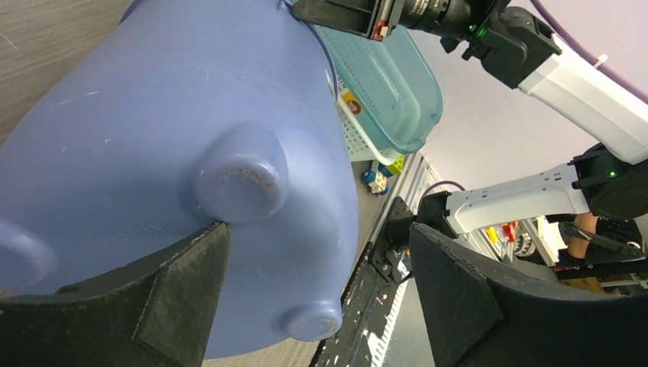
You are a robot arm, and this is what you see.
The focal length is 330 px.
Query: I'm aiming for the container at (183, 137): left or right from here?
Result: left
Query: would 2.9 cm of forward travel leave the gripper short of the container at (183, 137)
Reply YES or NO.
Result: NO
